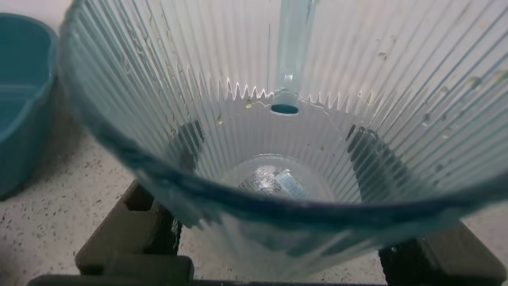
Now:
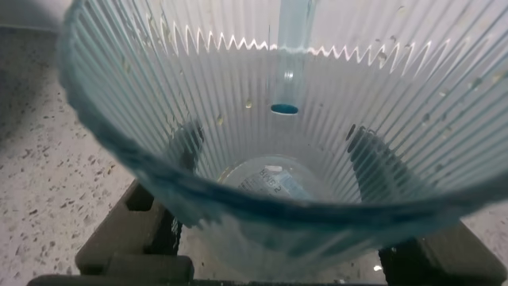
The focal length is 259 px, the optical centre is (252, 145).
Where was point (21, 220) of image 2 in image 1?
[92, 205]
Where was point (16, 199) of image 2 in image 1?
[86, 193]
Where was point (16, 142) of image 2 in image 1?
[78, 157]
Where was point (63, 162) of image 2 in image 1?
[112, 170]
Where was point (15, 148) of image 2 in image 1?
[79, 161]
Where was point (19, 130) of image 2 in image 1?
[79, 150]
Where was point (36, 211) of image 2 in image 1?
[100, 200]
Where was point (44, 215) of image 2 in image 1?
[105, 203]
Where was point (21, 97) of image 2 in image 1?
[76, 127]
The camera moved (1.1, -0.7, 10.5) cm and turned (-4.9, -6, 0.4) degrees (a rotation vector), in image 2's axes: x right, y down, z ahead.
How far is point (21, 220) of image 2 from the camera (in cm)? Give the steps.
Match in image 1: (92, 205)
Lens distortion: small
Without the rotation = (92, 205) rotated by (4.9, 6, -0.4) degrees = (130, 180)
Disparity in x = 130 − 21 = 109 px
Pixels from centre = 130 − 252 = -122 px
Depth = (focal length × move right − pixels from centre × move ahead) ÷ disparity = (259 × 1.1 − (-122) × 10.5) ÷ 109 = (284.9 − (-1281)) ÷ 109 = 1565.9 ÷ 109 = 14.4 cm
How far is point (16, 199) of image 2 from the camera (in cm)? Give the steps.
Match in image 1: (86, 193)
Lens distortion: small
Without the rotation = (86, 193) rotated by (4.9, 6, -0.4) degrees = (124, 169)
Disparity in x = 124 − 16 = 108 px
Pixels from centre = 124 − 252 = -128 px
Depth = (focal length × move right − pixels from centre × move ahead) ÷ disparity = (259 × 1.1 − (-128) × 10.5) ÷ 108 = (284.9 − (-1344)) ÷ 108 = 1628.9 ÷ 108 = 15.1 cm
